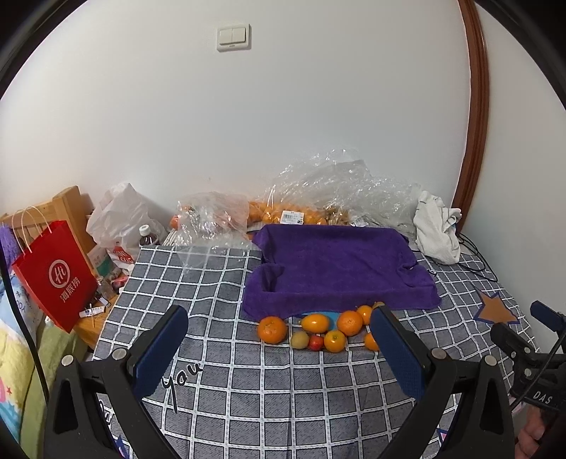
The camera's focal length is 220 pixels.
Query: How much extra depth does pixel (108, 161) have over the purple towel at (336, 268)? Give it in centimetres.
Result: 10.8 cm
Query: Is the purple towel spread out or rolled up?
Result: Spread out
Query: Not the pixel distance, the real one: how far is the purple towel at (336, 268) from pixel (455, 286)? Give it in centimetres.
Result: 30.0 cm
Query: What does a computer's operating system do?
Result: It manages the computer's hardware and lets other programs run on it.
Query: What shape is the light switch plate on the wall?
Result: The light switch plate is rectangular.
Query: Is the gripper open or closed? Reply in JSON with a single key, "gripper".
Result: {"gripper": "open"}
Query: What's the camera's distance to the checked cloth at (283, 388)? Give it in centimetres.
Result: 23.3 cm
